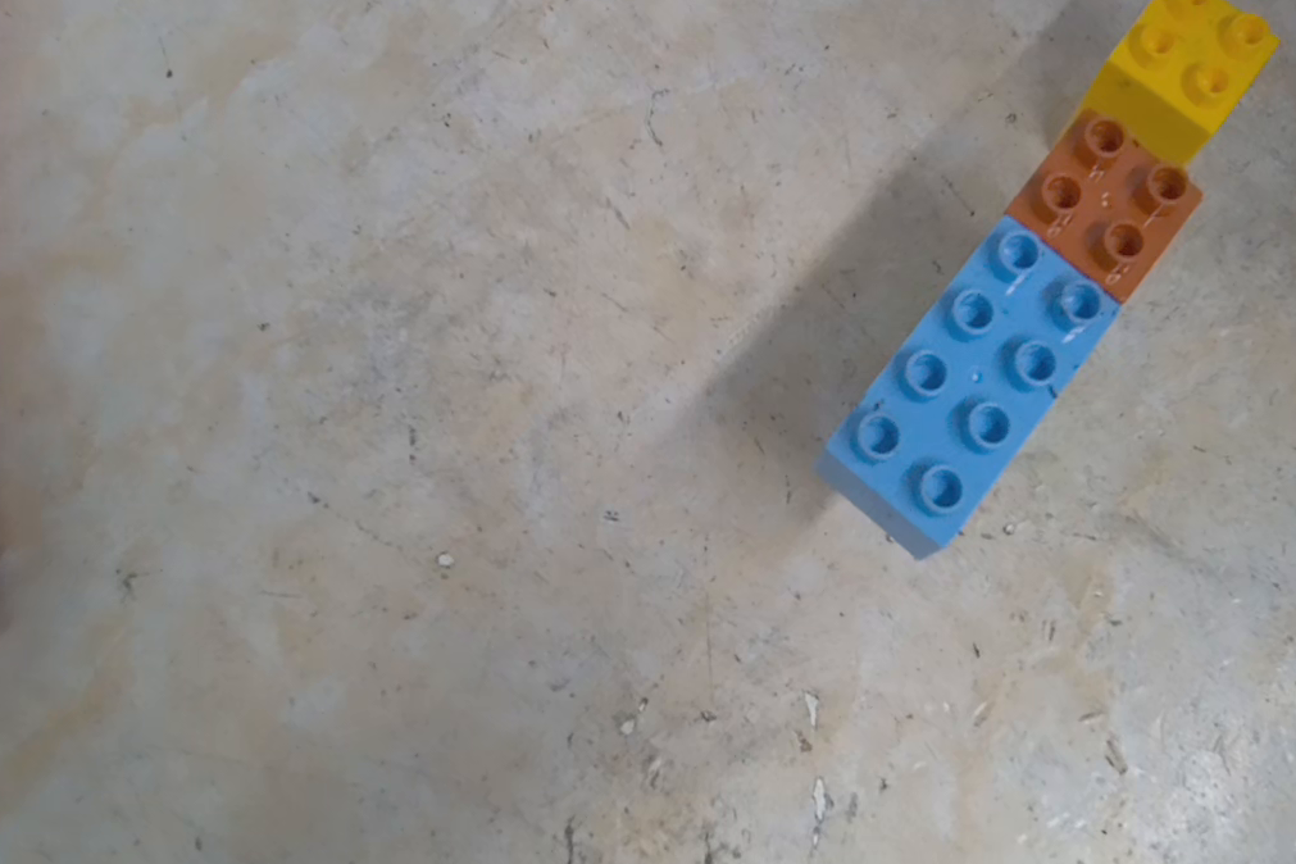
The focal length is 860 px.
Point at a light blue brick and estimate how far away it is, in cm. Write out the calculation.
Pixel: (971, 385)
Edges: (870, 517), (1066, 261)
Span in pixels = sqrt((1066 - 870)**2 + (517 - 261)**2) = 322 px
True span ~ 6.6 cm
Distance from the camera = focal length * true span / span in pixels = 860 * 6.6 / 322 = 17.6 cm
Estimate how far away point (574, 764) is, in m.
0.22
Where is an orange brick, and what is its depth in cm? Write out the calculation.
Pixel: (1106, 204)
Edges: (1064, 258), (1147, 150)
Span in pixels = sqrt((1147 - 1064)**2 + (258 - 150)**2) = 136 px
True span ~ 3.1 cm
Distance from the camera = focal length * true span / span in pixels = 860 * 3.1 / 136 = 19.6 cm
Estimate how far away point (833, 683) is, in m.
0.22
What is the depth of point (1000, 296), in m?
0.18
